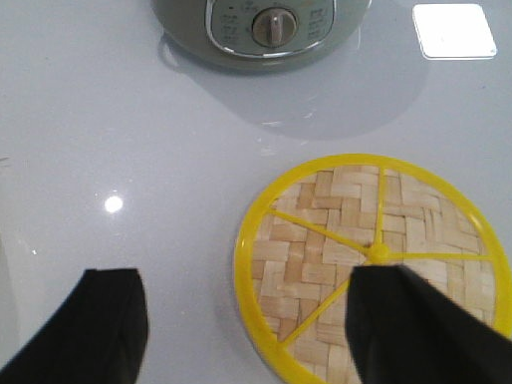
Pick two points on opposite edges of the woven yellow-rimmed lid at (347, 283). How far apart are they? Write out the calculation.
True span: about 22.3 cm
Edges: (252, 339), (475, 208)
Apparent span = sqrt((475 - 252)^2 + (339 - 208)^2) = 259 px
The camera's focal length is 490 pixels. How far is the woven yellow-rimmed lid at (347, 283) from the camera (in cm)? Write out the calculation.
Depth = focal length * true span / apparent span = 490 * 22.3 / 259 = 42.2 cm
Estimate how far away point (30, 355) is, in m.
0.084
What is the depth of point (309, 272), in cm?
38.3
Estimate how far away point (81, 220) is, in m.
0.446
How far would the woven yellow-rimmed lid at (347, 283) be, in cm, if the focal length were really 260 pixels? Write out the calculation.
Depth = focal length * true span / apparent span = 260 * 22.3 / 259 = 22.4 cm
